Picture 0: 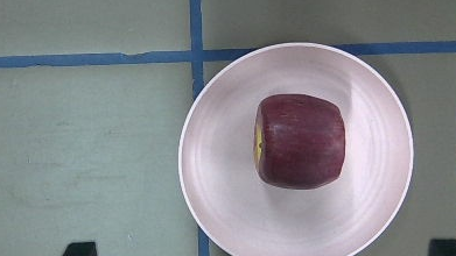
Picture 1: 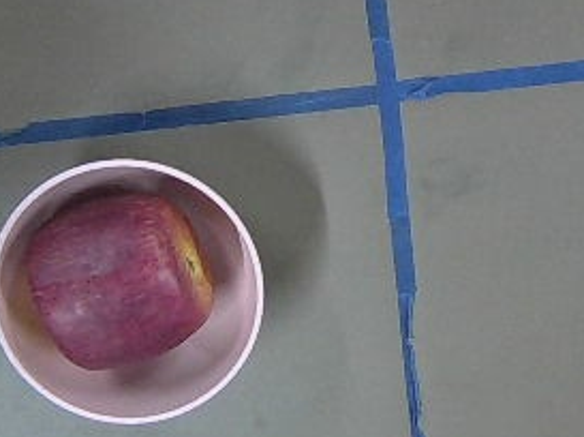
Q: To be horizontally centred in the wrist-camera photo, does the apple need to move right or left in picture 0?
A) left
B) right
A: A
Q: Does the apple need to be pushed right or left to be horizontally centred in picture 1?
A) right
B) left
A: A
